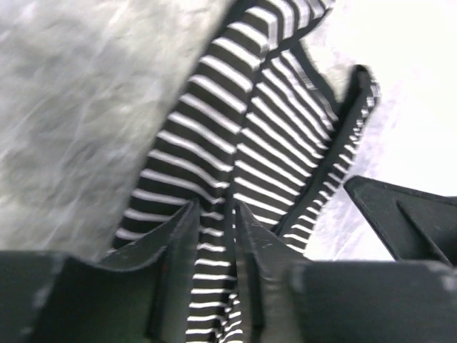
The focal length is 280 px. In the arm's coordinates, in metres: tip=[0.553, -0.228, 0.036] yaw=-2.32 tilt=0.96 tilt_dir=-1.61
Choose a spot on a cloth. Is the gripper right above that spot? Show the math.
Cloth: at (258, 132)
Where the gripper would land: (210, 203)
Offset right in the picture ≈ 0.046 m
Offset up in the picture ≈ 0.033 m
Picture right, in the arm's axes = (cos(yaw), sin(yaw)) = (cos(-2.32), sin(-2.32)) = (-0.681, -0.732)
Picture up, in the arm's axes = (-sin(yaw), cos(yaw)) = (0.732, -0.681)
Move = offset right × picture right + offset up × picture up = 0.046 × (-0.681, -0.732) + 0.033 × (0.732, -0.681) = (-0.007, -0.056) m
Target = tip + move = (0.553, -0.228) + (-0.007, -0.056) = (0.546, -0.284) m
Length of the move = √((-0.007)² + (-0.056)²) = 0.056 m
Lined up (within 0.02 m)? 0.056 ≥ 0.02, so no
